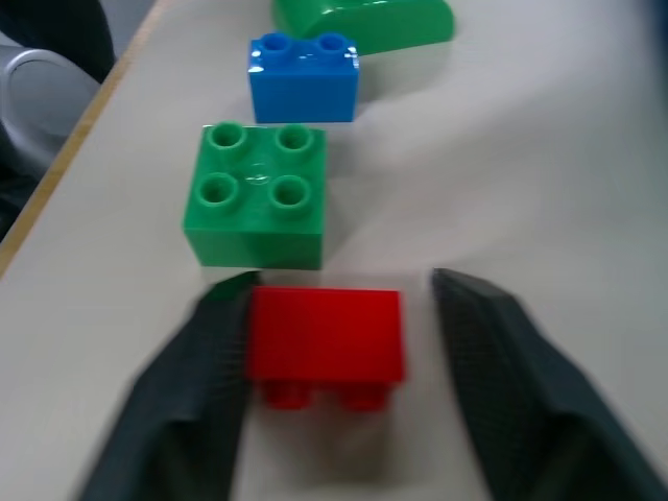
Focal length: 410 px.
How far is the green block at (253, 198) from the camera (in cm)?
10.0
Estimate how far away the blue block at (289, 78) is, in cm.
11.7
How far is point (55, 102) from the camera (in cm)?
28.0
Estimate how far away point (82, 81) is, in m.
0.296
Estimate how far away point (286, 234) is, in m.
0.090
